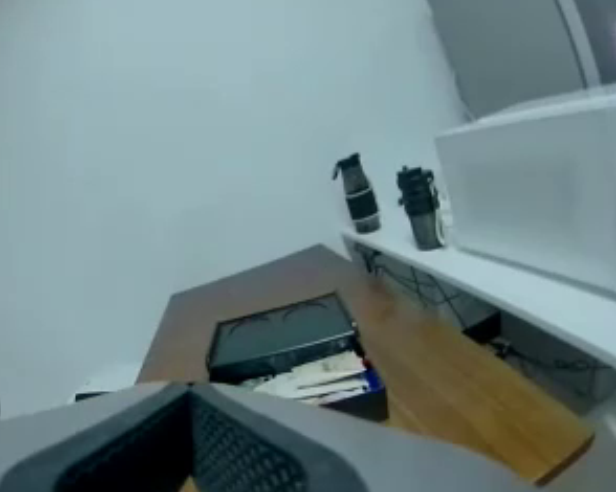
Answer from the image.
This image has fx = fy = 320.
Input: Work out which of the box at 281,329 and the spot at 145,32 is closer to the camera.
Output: the box at 281,329
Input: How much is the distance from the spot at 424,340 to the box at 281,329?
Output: approx. 0.232 m
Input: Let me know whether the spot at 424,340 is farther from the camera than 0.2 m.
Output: yes
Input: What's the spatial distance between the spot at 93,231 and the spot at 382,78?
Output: approx. 1.219 m
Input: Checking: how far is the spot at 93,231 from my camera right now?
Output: approx. 0.964 m
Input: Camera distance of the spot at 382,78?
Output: approx. 1.144 m
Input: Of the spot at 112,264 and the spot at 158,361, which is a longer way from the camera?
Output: the spot at 112,264
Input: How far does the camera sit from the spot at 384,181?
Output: approx. 1.221 m
